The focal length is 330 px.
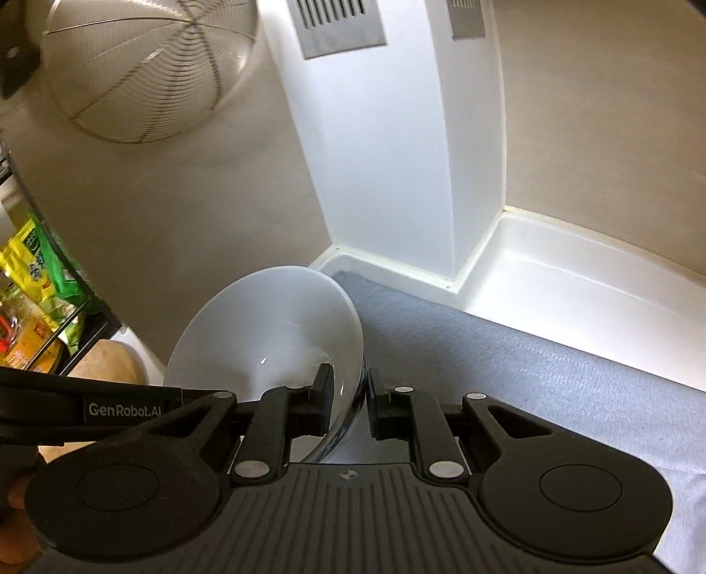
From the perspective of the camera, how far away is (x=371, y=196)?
11.29 inches

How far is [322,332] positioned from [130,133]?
17.4cm

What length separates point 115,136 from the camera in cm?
14.8

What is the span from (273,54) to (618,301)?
1.416 ft

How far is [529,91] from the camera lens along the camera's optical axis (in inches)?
9.49

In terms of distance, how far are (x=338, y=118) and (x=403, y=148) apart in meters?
0.062

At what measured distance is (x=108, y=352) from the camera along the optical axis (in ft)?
1.270

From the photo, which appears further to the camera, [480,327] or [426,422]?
[480,327]

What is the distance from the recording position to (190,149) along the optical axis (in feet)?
0.671

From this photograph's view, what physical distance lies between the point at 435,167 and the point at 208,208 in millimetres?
178

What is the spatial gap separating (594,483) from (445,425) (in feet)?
0.131

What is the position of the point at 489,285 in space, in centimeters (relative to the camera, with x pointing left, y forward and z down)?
(-15.4, 34.5, -1.2)

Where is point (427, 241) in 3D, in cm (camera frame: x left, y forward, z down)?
(-6.8, 28.4, -4.9)

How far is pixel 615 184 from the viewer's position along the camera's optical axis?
0.241m

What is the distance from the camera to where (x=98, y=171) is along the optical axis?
0.155 m

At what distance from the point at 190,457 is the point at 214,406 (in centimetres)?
2.5

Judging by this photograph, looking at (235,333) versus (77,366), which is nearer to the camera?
(235,333)

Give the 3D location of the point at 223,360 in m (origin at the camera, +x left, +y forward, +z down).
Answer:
(0.072, 0.172, 0.035)

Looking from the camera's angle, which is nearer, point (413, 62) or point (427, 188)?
point (413, 62)

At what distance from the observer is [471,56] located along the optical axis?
0.640 feet

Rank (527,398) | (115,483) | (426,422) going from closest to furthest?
(115,483), (426,422), (527,398)

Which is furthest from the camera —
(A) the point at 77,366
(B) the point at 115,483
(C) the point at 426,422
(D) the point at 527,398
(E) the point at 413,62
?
(A) the point at 77,366

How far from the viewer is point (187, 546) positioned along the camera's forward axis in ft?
0.110
